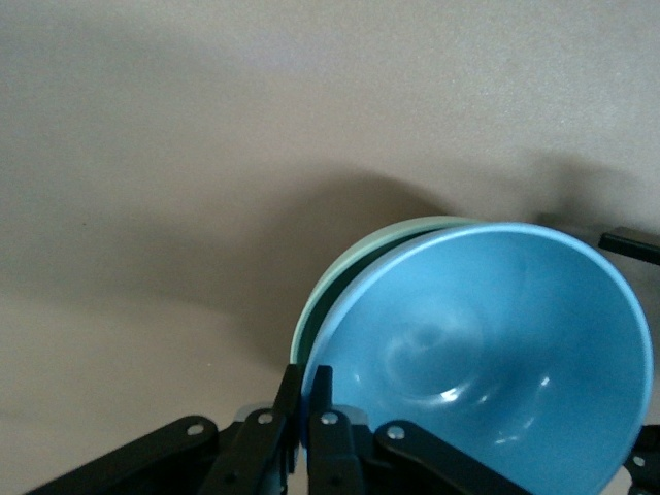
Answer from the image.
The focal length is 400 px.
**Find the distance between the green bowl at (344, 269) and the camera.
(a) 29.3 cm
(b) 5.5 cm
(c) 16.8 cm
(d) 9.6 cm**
c

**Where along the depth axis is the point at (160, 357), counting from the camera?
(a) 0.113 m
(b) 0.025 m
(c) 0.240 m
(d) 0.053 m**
c

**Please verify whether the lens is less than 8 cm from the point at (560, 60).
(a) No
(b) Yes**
a

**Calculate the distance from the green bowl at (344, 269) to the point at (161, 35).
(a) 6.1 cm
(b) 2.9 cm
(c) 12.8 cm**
c

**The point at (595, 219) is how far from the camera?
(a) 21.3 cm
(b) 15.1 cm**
a

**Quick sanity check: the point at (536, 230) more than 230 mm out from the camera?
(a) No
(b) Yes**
a

